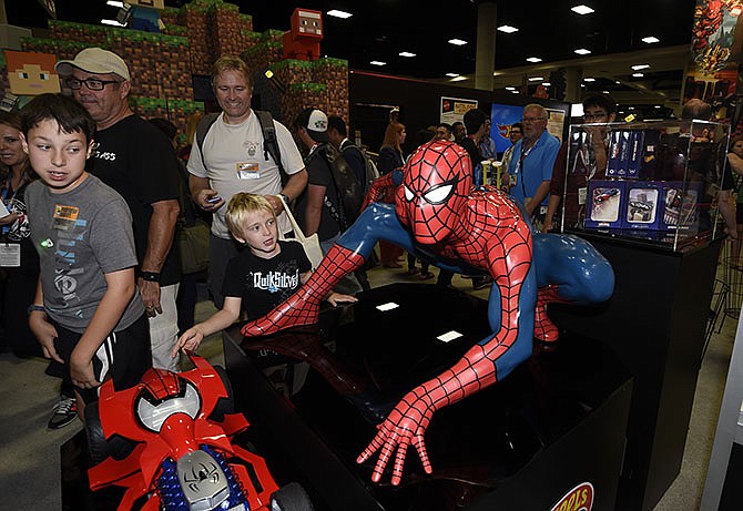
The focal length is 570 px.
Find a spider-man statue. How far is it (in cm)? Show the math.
Pixel: (465, 251)
Opposite edges: (358, 460), (521, 211)
Size in pixels = √((521 − 358)² + (460 − 211)²) = 298 px
Actual size ≈ 73.3 cm
Distance from the camera = focal length × actual size / size in pixels = 570 × 73.3 / 298 = 140.2 cm
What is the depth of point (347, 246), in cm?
174.4
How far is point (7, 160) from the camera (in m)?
2.575
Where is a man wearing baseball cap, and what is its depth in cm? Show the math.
Pixel: (135, 181)
Opposite edges: (95, 48), (177, 369)
Size in pixels = √((177 − 95)² + (369 − 48)²) = 331 px
Actual size ≈ 120.0 cm
Distance from the camera = focal length × actual size / size in pixels = 570 × 120.0 / 331 = 206.6 cm
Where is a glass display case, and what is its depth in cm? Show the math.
Pixel: (647, 182)
Opposite edges: (565, 182), (731, 182)
Size in pixels = 731 − 565 = 166 px
Actual size ≈ 56.1 cm
Distance from the camera = focal length × actual size / size in pixels = 570 × 56.1 / 166 = 192.6 cm
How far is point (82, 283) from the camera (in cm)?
171.6
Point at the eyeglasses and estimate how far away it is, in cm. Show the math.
Pixel: (88, 83)
Opposite edges: (64, 83), (120, 82)
Size in pixels = √((120 − 64)² + (83 − 82)²) = 56 px
Actual size ≈ 19.3 cm
Distance from the camera = focal length × actual size / size in pixels = 570 × 19.3 / 56 = 196.4 cm
